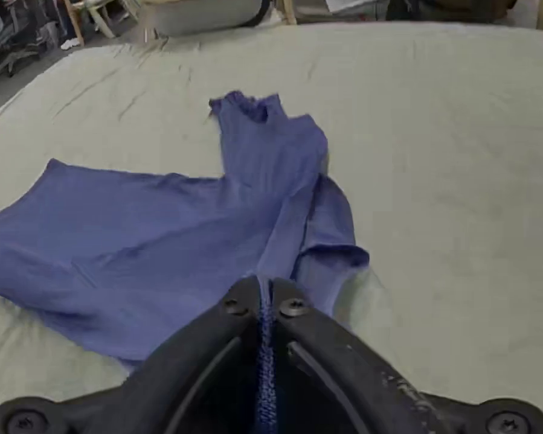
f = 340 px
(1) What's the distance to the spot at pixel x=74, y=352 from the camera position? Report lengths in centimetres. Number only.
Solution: 34.8
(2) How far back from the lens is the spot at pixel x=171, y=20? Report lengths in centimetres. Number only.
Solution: 95.3
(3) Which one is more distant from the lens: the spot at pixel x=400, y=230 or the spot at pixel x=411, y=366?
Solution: spot at pixel x=400, y=230
